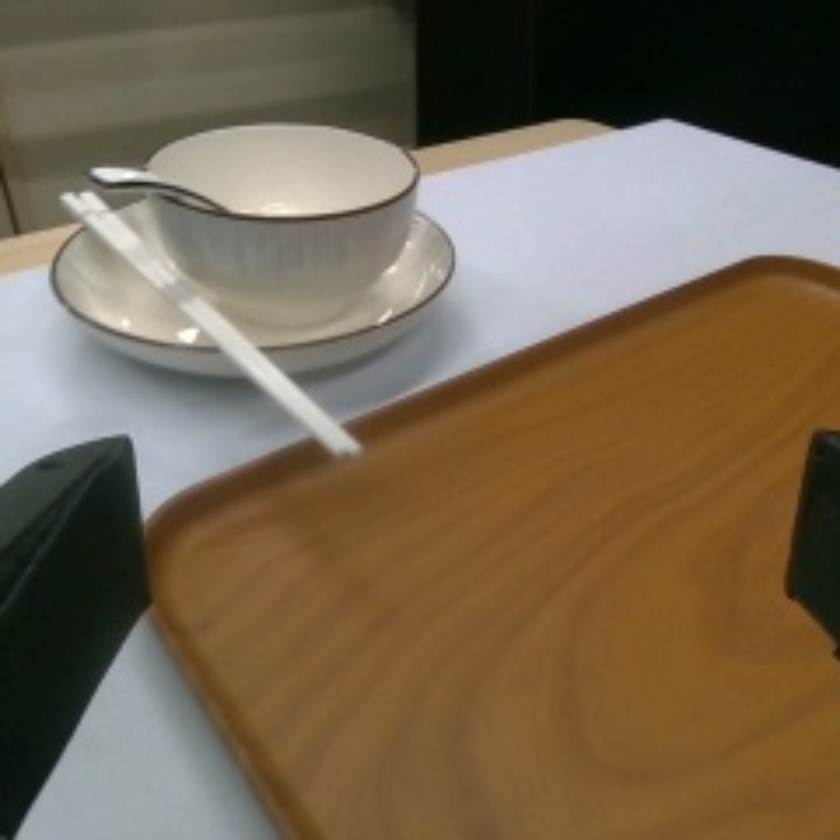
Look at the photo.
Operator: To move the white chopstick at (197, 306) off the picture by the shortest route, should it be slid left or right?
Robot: Left.
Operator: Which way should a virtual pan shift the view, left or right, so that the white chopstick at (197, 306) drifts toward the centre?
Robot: Left.
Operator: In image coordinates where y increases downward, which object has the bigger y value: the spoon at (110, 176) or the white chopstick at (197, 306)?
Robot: The white chopstick.
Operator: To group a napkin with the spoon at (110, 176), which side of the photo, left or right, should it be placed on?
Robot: Left.
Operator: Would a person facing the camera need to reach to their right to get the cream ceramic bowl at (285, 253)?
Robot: Yes.
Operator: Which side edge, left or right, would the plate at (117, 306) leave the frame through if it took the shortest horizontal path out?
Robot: Left.
